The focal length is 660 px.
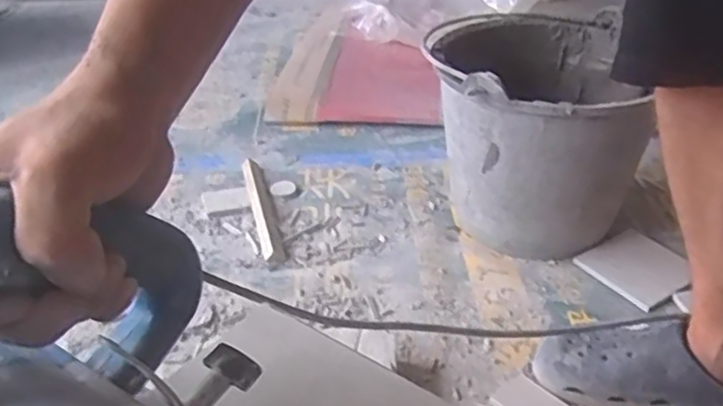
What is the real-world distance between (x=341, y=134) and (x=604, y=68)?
0.469m

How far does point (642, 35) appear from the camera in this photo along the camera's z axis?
0.469 metres

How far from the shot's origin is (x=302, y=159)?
1135mm

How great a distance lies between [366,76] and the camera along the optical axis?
54.29 inches

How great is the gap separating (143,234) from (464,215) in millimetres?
650

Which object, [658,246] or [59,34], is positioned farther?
[59,34]

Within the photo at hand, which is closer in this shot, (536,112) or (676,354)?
(676,354)

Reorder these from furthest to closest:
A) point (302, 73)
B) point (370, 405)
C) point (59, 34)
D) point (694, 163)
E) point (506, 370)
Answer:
point (59, 34)
point (302, 73)
point (506, 370)
point (694, 163)
point (370, 405)

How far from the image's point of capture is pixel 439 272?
2.855 ft

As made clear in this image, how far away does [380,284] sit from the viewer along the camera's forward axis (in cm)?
85.2

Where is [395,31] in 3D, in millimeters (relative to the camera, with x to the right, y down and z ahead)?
(83, -411, 1583)

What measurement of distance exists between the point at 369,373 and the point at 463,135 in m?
0.499

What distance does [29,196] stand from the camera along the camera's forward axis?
248 millimetres

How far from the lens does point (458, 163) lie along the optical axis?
89.2 centimetres

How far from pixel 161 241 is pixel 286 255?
22.53 inches

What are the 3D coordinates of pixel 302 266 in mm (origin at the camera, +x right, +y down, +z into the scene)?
(-80, 86, 887)

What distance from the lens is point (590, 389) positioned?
2.182 ft

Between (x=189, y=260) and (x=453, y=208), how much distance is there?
27.38 inches

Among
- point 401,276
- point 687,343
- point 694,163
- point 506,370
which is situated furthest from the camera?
point 401,276

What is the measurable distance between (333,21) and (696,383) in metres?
1.177

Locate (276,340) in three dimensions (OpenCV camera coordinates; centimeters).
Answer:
(-5.4, 8.7, 41.8)

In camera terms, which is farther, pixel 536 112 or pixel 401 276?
pixel 401 276

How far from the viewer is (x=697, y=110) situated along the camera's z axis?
50.8 centimetres
